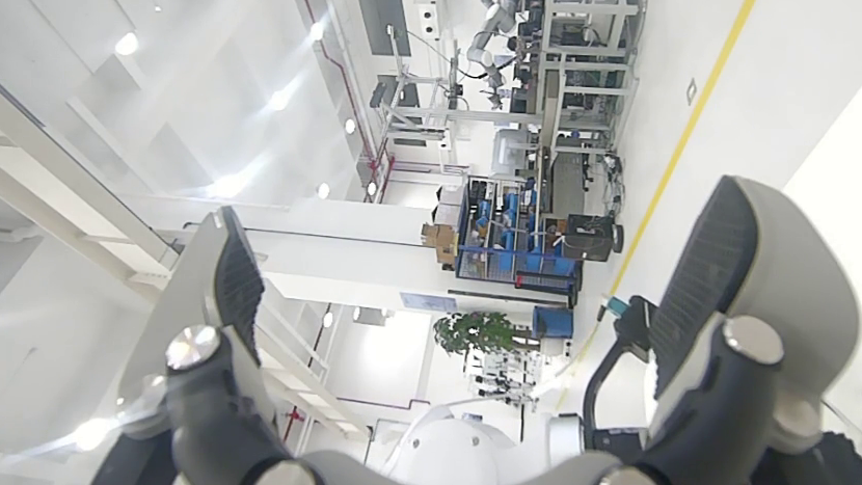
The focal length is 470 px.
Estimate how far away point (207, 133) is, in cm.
596.6
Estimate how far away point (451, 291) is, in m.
5.738
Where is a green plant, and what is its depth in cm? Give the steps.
Pixel: (479, 327)
Endpoints: (433, 335), (524, 329)
Span in the image = sqrt((524 - 433)^2 + (335 - 329)^2) = 91 px
Physical span ≈ 122.2 cm
Distance = focal length * physical span / span in the image = 470 * 122.2 / 91 = 631.1 cm
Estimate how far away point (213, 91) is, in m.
5.985
